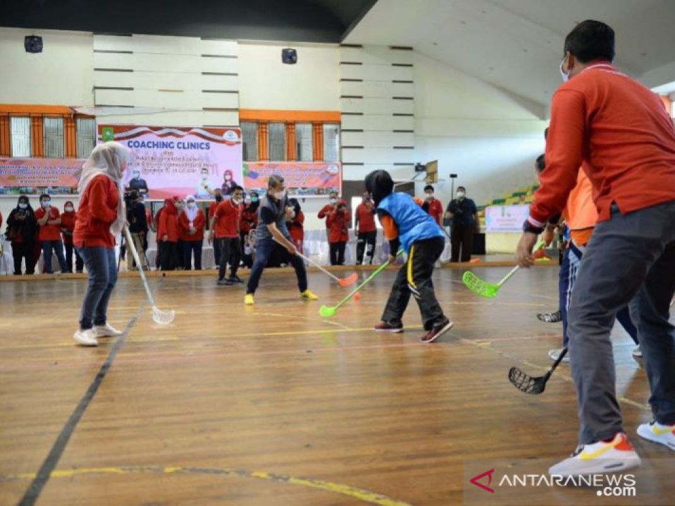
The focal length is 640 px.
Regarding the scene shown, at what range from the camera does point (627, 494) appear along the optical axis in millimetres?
2027

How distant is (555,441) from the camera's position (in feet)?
8.48

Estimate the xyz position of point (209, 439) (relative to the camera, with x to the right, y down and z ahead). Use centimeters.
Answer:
(-54, 78, 269)

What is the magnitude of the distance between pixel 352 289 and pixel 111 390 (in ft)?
21.2

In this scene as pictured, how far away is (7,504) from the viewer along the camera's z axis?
2.05 meters

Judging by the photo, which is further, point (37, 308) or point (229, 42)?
point (229, 42)

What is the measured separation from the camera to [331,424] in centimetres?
289

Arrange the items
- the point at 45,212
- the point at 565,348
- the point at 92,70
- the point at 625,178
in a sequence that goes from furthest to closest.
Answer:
the point at 92,70 > the point at 45,212 > the point at 565,348 > the point at 625,178

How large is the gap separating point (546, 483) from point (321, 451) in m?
0.85

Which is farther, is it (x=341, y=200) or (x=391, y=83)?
(x=391, y=83)

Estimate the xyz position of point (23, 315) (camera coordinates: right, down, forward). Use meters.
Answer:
(-3.55, 0.71, 7.31)

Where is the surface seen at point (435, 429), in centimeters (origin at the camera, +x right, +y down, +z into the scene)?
(43, 76, 277)

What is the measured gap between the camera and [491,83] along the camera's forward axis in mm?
23483

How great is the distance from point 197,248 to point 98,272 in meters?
10.0

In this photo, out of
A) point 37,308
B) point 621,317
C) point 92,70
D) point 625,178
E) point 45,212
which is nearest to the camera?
point 625,178

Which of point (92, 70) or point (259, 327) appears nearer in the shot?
point (259, 327)

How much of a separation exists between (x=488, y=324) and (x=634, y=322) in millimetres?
3285

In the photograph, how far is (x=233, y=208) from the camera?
11252 millimetres

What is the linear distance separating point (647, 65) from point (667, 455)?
60.7ft

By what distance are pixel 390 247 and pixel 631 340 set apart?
80.4 inches

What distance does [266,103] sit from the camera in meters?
21.7

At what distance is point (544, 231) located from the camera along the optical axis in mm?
4576

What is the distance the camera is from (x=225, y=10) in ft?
70.0
